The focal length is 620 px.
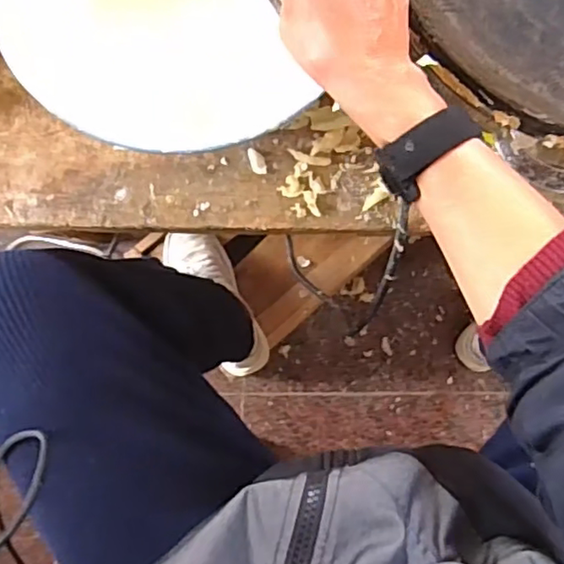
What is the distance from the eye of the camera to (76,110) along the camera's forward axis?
0.483 meters

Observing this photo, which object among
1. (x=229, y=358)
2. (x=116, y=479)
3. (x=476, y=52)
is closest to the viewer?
(x=476, y=52)

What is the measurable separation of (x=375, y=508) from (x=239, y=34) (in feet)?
1.406

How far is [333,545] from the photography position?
12.96 inches

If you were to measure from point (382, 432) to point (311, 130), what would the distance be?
2.019 feet

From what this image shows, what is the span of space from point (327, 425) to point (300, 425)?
4.2cm

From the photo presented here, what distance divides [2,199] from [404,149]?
0.411m

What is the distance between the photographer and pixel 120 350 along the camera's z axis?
1.668 feet

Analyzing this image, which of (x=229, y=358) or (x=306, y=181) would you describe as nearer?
(x=306, y=181)

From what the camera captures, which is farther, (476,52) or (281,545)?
(476,52)

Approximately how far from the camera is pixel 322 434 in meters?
1.030

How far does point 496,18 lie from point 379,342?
670 mm

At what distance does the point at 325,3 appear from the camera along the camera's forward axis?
0.343 metres

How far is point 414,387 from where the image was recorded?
3.251ft

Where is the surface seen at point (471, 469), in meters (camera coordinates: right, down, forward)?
(0.118, 0.114, 0.381)

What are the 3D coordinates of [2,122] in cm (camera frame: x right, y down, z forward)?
(-25.0, -14.8, 59.8)

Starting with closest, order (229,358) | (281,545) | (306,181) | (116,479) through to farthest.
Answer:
(281,545) → (116,479) → (306,181) → (229,358)

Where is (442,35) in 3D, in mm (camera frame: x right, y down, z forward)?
(114, -174, 410)

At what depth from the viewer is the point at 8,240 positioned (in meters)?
1.088

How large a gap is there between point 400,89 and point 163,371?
0.996 ft

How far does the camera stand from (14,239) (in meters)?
1.084

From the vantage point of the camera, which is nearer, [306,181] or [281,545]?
[281,545]

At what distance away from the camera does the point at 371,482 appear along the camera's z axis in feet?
1.133
